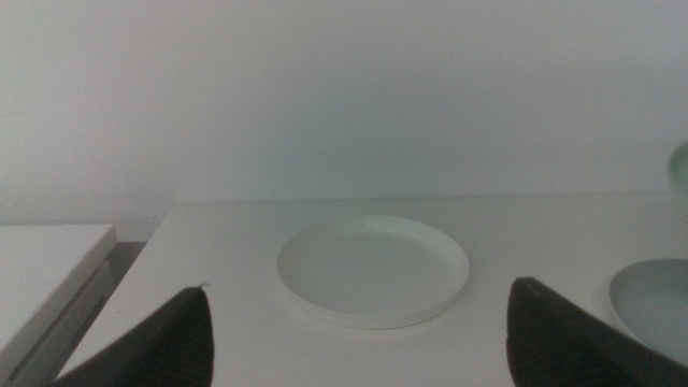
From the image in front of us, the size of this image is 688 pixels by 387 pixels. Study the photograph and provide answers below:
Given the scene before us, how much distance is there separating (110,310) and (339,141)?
12.57 inches

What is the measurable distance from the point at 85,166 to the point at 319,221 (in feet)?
1.008

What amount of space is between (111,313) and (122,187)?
25.2 centimetres

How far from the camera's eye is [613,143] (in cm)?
62.5

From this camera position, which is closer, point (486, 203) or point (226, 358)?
point (226, 358)

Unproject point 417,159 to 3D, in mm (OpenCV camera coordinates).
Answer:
(88, -47, 627)

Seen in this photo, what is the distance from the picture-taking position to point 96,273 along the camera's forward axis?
0.517 metres

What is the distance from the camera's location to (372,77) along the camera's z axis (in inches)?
22.97

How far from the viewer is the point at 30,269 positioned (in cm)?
48.4

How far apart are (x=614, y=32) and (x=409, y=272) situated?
37.8cm

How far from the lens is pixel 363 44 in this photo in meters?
0.568

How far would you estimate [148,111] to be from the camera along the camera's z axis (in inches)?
23.31

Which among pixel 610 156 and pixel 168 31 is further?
pixel 610 156

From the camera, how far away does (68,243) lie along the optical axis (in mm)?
529

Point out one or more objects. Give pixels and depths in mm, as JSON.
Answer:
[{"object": "white bowl", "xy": [373, 267], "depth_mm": 484}]

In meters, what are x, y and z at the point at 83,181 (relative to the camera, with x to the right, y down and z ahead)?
(-0.340, -0.019, 0.626)

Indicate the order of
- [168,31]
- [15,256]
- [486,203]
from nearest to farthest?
1. [15,256]
2. [168,31]
3. [486,203]

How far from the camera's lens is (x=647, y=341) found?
37.8 cm
